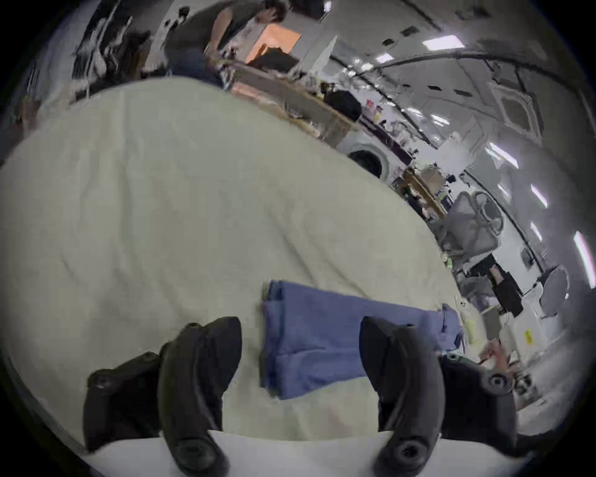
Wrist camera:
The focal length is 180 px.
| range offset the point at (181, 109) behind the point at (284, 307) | 109 mm |
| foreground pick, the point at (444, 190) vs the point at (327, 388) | The point at (327, 388) |
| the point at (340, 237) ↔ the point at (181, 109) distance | 459 mm |
